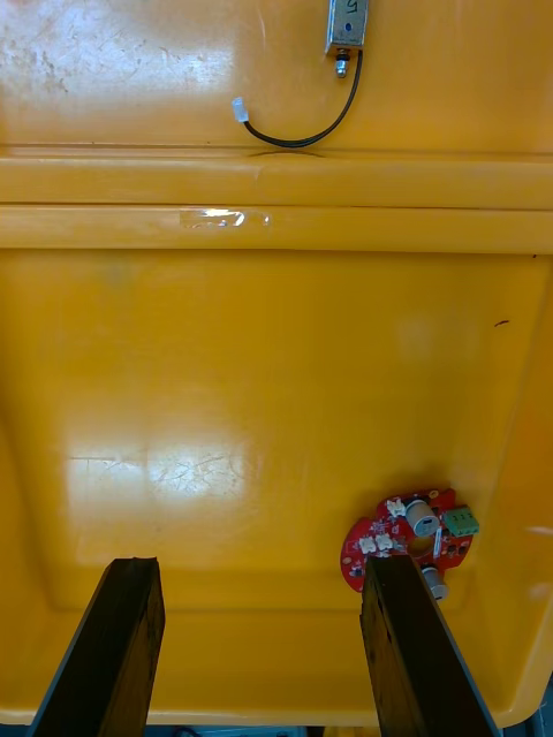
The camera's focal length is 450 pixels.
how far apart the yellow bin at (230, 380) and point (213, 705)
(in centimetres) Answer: 21 centimeters
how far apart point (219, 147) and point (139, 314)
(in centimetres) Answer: 9 centimeters
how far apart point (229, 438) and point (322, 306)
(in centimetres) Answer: 9 centimeters
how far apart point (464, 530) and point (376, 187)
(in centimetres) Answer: 22 centimeters
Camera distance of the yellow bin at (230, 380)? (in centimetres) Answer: 25 centimeters
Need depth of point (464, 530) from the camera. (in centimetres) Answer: 27 centimeters
